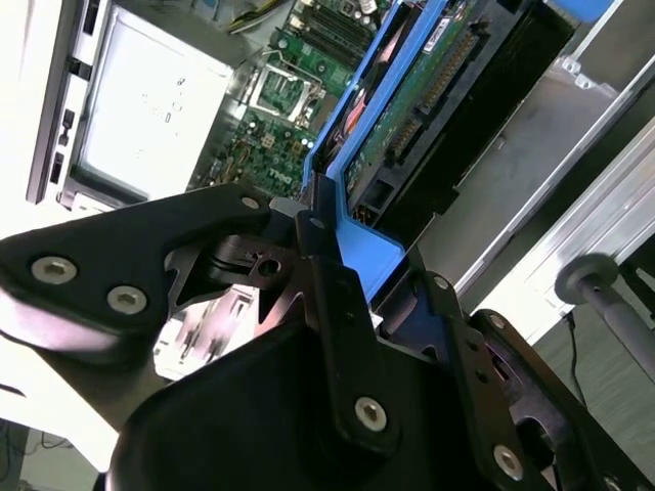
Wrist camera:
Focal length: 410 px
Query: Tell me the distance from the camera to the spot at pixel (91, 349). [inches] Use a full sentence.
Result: In camera coordinates, the spot at pixel (91, 349) has a depth of 2.5 inches.
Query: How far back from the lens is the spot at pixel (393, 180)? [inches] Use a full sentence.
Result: Along the camera's viewing axis, the spot at pixel (393, 180) is 5.2 inches out.
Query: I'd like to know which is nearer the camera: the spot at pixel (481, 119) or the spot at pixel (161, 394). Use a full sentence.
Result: Comparing the spot at pixel (481, 119) and the spot at pixel (161, 394), the smaller distance from the camera belongs to the spot at pixel (161, 394).
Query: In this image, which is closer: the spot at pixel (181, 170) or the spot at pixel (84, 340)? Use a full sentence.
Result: Between the spot at pixel (181, 170) and the spot at pixel (84, 340), the one closer to the camera is the spot at pixel (84, 340).
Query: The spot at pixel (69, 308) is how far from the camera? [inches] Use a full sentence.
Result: Relative to the camera, the spot at pixel (69, 308) sits at a depth of 2.4 inches.
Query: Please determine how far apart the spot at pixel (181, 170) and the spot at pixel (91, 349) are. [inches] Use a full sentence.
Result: The spot at pixel (91, 349) lies at a distance from the spot at pixel (181, 170) of about 10.1 inches.
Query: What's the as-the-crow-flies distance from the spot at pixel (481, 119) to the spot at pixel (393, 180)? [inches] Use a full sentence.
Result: A string stretched from the spot at pixel (481, 119) to the spot at pixel (393, 180) would measure 1.3 inches.
